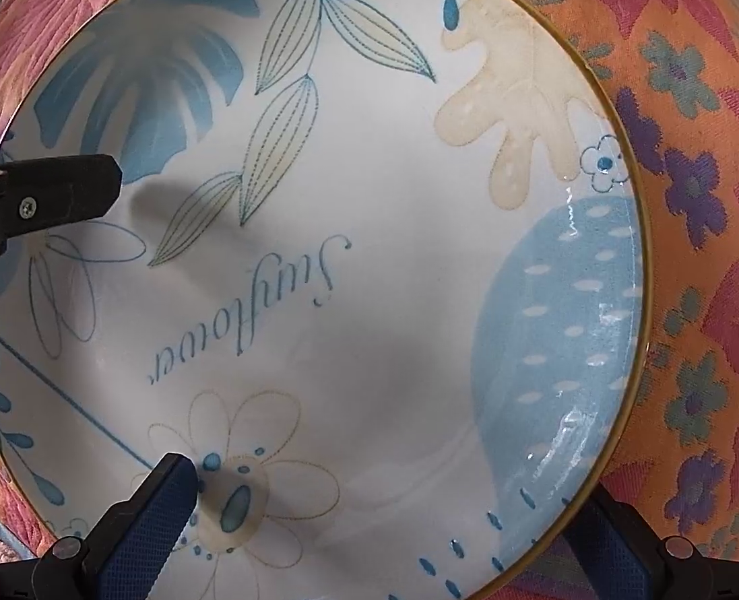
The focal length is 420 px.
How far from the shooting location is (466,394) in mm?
189

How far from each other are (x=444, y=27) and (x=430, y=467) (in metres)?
0.223

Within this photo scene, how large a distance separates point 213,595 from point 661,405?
0.907ft

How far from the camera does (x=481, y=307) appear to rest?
0.192 meters

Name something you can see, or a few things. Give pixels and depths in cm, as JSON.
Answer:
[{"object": "floral plate", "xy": [362, 267], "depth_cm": 20.5}]

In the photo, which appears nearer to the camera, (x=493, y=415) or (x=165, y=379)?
(x=493, y=415)

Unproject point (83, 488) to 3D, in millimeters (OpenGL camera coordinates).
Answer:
(-183, -116, -199)

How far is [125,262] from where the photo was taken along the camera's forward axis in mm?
226

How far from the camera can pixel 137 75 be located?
218mm

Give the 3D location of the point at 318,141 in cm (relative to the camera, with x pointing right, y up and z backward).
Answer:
(-2.7, 8.6, -21.2)

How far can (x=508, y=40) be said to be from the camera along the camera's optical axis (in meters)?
0.165

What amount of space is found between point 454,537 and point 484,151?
0.605 ft

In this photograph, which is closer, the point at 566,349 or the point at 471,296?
the point at 566,349

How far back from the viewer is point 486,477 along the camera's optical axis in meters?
0.173

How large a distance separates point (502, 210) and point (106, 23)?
0.281 metres

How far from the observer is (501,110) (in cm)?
18.3

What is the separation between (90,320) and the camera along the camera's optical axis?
0.744 ft
